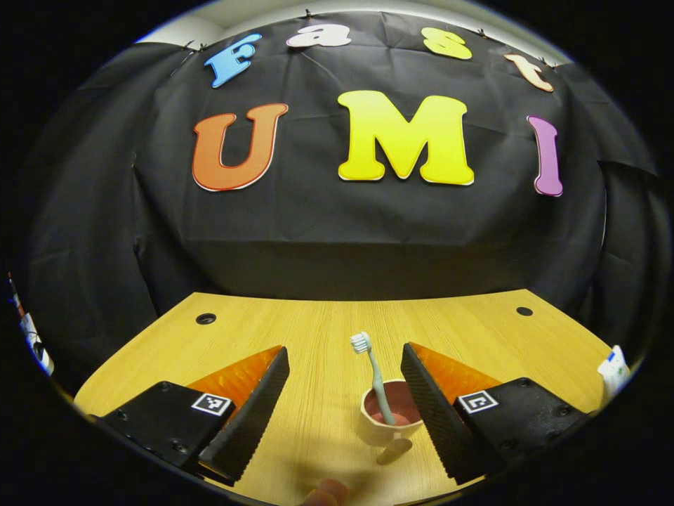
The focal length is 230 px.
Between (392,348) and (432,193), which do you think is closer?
(392,348)

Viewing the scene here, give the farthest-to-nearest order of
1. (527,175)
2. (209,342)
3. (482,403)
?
(527,175), (209,342), (482,403)

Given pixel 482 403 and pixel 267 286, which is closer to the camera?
pixel 482 403

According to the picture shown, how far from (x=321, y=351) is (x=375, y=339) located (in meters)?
0.105

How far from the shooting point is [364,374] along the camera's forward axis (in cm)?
29.2

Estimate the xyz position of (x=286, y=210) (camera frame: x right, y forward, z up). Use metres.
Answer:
(-0.118, 0.511, 0.114)

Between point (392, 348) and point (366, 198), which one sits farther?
point (366, 198)

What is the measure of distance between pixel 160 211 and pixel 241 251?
303 mm

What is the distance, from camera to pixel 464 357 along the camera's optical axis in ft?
0.976

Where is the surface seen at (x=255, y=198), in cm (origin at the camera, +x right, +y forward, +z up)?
(-19.8, 50.9, 15.1)

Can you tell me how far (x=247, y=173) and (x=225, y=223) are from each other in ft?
0.493

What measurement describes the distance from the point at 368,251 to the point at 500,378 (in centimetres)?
41.0

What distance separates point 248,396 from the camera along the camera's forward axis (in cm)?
8.1

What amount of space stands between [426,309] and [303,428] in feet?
1.292

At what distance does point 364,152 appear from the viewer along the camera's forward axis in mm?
477

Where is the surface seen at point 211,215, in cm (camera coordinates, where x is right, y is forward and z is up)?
(-32.7, 51.5, 11.3)

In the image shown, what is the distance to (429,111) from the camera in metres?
0.432

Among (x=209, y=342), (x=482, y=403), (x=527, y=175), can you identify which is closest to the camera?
(x=482, y=403)

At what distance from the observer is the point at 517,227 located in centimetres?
47.3

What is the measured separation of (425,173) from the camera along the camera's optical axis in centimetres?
47.0

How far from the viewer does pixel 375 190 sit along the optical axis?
493mm

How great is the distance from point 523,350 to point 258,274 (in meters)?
0.633

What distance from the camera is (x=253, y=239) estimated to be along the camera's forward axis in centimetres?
52.4
